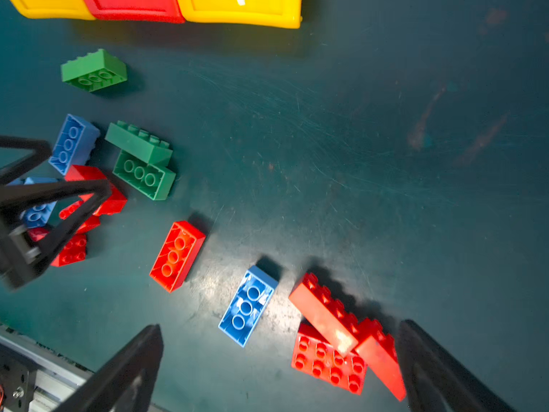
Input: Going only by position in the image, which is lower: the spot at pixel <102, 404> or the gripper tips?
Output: The spot at pixel <102, 404>.
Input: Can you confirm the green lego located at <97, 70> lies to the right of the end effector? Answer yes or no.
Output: No.
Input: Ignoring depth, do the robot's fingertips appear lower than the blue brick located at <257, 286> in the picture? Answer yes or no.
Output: Yes.
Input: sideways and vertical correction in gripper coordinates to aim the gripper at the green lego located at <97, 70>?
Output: 7.5 in to the left, then 3.4 in up.
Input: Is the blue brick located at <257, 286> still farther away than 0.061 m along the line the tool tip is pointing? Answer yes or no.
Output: Yes.
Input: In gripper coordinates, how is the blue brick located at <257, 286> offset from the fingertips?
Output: 0.3 in to the left, then 3.4 in down, then 4.4 in forward.
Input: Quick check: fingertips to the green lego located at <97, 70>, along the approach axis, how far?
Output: Roughly 9.8 in.
